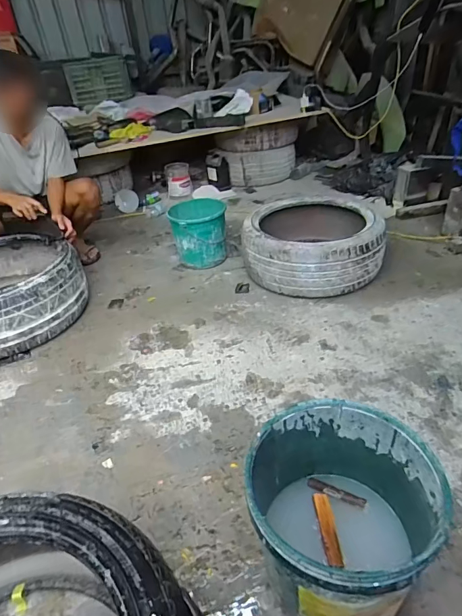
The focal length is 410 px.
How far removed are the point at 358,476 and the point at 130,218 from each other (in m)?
2.22

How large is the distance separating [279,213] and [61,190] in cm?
105.6

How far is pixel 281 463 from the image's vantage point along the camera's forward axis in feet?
2.68

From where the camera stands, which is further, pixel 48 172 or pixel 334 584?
pixel 48 172

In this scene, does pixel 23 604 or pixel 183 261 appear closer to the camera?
pixel 23 604

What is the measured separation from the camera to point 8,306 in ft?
4.70

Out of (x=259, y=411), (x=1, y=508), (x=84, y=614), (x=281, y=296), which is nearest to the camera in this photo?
(x=1, y=508)

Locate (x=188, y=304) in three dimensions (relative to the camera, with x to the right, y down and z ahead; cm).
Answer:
(-17.9, -1.3, 171.3)

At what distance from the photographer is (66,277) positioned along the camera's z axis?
1.61 metres

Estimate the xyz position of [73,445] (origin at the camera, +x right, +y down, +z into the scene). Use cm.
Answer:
(-44.1, 38.6, 115.4)

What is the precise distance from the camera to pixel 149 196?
9.295 ft

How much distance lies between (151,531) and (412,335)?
103.2 centimetres

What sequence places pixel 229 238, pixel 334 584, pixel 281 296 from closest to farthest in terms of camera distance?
pixel 334 584 → pixel 281 296 → pixel 229 238

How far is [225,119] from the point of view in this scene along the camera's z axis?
247.4 cm

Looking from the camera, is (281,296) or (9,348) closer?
(9,348)

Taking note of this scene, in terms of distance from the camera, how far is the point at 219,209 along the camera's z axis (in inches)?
77.09

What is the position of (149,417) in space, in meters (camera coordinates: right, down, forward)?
(-0.242, 0.325, 1.223)

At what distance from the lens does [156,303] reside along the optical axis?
1742mm

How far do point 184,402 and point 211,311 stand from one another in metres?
0.50

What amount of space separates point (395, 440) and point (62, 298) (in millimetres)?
1294

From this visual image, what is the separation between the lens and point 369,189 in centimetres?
258.6

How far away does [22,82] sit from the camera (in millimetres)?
1749

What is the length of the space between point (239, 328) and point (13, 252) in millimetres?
1189
